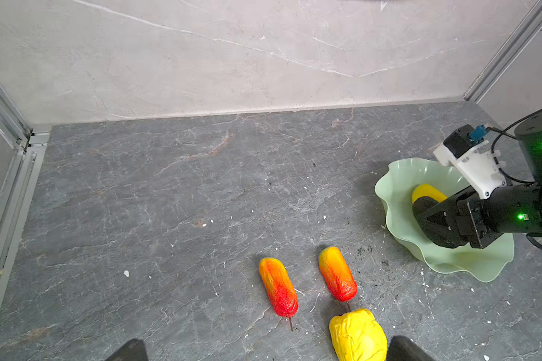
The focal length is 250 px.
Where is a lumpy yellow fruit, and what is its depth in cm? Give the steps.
Position in the image: (358, 336)
Opposite edges: (334, 348), (384, 333)
Size in pixels = sqrt((384 - 334)^2 + (348 - 333)^2) = 52 px
Physical size ≈ 6.5 cm
Depth = focal length * physical size / size in pixels = 250 * 6.5 / 52 = 31.2 cm
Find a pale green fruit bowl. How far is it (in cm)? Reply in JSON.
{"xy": [410, 172], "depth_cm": 50.3}
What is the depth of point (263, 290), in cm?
37.4
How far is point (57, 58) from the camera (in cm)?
43.7
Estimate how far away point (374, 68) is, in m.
0.618
